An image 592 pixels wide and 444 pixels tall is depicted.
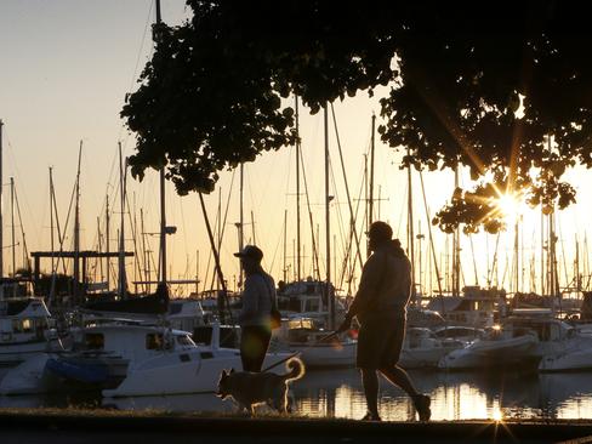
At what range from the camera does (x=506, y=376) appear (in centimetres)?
5784

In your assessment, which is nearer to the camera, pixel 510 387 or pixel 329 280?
pixel 510 387

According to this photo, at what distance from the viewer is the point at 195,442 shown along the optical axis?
11454mm

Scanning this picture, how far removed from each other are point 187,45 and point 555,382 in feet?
138

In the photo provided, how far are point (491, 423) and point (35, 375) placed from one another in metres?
34.6

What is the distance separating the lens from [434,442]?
36.7ft

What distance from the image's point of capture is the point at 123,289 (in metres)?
61.9

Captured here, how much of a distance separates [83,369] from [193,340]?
18.4 feet

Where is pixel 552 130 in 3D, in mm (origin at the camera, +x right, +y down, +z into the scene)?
(3296, -1177, 16518)

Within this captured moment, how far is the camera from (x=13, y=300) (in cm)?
5161

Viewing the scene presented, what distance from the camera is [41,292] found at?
77.1 metres

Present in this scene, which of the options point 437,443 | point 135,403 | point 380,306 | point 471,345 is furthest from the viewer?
point 471,345

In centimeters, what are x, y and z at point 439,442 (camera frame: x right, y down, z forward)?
(125, 191, 1117)

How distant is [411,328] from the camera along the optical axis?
2563 inches

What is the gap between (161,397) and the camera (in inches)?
1667

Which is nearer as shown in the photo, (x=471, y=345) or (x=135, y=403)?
(x=135, y=403)

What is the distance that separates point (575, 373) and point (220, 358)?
21.1m

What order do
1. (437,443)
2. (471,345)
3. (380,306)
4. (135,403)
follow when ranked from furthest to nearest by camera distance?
(471,345) → (135,403) → (380,306) → (437,443)

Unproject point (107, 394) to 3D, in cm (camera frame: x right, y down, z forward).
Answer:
(-613, 562, 4220)

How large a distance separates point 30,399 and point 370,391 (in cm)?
3012

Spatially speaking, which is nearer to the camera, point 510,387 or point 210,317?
point 510,387

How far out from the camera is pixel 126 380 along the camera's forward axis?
4228cm

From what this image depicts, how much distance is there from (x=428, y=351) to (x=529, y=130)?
44584 mm
